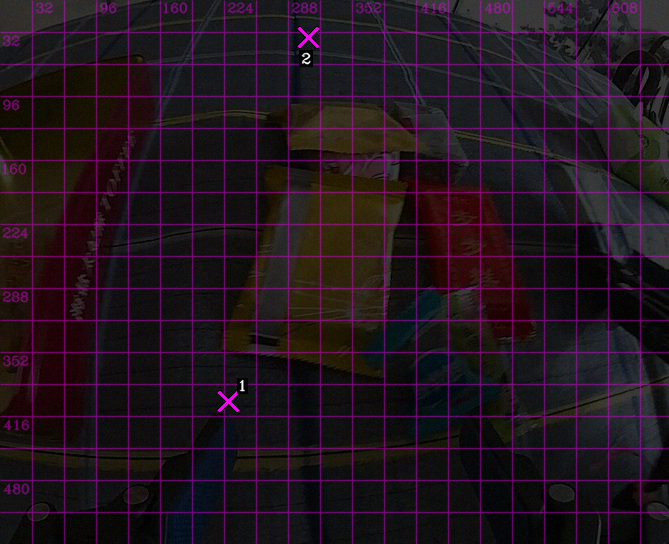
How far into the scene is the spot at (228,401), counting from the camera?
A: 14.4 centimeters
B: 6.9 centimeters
A
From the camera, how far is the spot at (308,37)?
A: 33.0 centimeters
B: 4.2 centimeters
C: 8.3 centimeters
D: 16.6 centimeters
A
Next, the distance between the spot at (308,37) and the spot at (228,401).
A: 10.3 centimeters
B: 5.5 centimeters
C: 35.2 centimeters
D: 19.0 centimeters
C
